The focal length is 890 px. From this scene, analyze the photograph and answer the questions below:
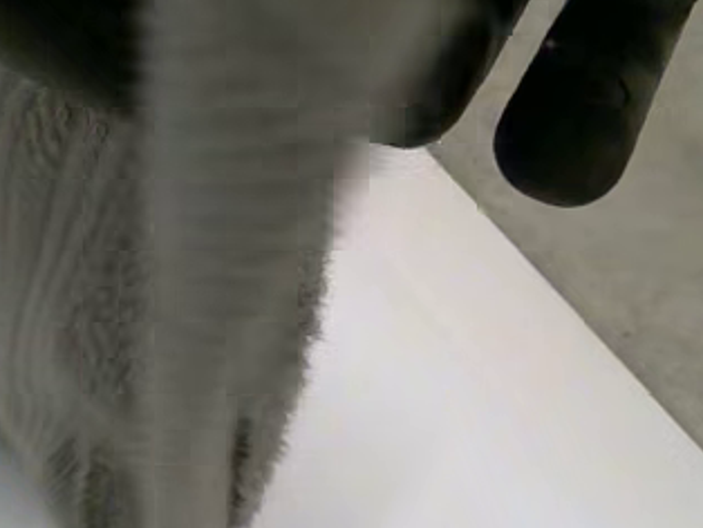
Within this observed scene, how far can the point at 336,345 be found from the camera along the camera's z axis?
547 mm

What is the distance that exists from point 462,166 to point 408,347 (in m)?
0.231

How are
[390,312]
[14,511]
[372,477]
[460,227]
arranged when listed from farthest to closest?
[460,227] → [390,312] → [372,477] → [14,511]

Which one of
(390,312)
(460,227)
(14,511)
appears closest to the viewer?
(14,511)

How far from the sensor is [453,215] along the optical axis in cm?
73.2

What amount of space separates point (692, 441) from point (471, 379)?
230 millimetres

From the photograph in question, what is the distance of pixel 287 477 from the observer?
0.452 m

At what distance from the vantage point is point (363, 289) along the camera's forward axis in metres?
0.602

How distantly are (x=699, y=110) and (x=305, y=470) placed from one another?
406 millimetres

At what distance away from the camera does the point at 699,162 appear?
2.194 ft

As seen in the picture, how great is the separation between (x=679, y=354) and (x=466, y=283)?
0.597ft

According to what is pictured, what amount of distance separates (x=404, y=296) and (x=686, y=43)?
0.912 feet

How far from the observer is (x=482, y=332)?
652mm

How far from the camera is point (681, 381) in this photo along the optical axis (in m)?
0.722

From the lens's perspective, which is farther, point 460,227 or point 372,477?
point 460,227

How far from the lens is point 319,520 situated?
446 millimetres

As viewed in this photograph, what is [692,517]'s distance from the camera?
0.657m

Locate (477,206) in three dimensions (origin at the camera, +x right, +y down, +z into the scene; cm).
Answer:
(10.7, -5.0, 76.6)

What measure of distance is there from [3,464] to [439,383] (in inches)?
12.10

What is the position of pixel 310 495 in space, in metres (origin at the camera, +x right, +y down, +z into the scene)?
(-0.022, 0.116, 0.453)

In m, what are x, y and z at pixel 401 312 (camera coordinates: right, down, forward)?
(0.033, 0.032, 0.609)

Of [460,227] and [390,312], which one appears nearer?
[390,312]
